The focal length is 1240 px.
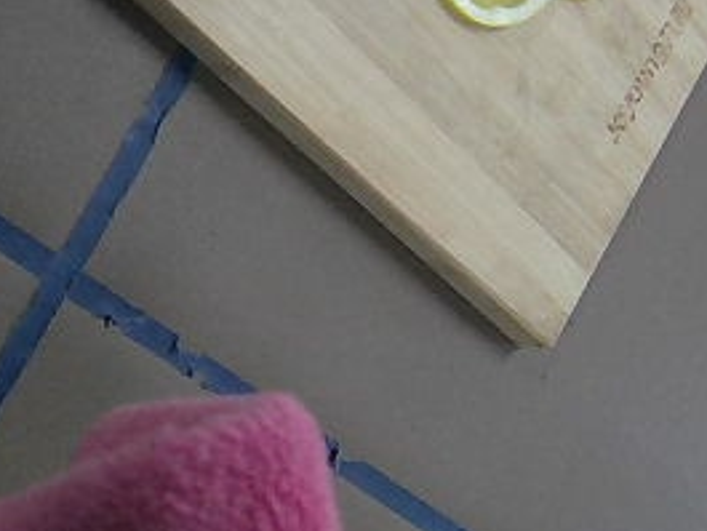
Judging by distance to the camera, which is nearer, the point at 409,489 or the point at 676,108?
the point at 409,489

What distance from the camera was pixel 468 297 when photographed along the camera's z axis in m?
0.48

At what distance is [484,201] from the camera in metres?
0.47

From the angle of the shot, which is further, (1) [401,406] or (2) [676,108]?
(2) [676,108]

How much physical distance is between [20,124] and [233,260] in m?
0.09

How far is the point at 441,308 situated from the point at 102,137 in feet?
0.50

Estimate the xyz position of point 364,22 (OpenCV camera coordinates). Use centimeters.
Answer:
(0.3, -8.3, 43.4)

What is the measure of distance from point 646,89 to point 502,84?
7.6 cm

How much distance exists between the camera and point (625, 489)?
53.9 cm

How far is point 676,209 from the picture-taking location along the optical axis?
548mm

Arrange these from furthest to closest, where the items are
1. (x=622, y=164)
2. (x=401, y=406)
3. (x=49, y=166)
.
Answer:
(x=622, y=164), (x=401, y=406), (x=49, y=166)

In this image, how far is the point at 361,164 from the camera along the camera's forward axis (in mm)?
436

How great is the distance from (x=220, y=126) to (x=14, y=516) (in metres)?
0.26

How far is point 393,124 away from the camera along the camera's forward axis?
17.43 inches

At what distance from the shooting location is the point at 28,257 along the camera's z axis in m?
0.38

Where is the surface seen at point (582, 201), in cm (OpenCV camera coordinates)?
(8.9, -2.5, 49.8)

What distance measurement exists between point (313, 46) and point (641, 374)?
0.22 m

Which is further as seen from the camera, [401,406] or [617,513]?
[617,513]

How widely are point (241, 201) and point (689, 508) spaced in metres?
0.27

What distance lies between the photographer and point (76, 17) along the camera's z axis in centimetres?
38.8

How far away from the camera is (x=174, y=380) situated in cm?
41.2

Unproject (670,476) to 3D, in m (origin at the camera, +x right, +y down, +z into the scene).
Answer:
(0.139, 0.093, 0.556)

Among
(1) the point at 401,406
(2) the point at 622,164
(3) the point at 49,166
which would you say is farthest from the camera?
(2) the point at 622,164
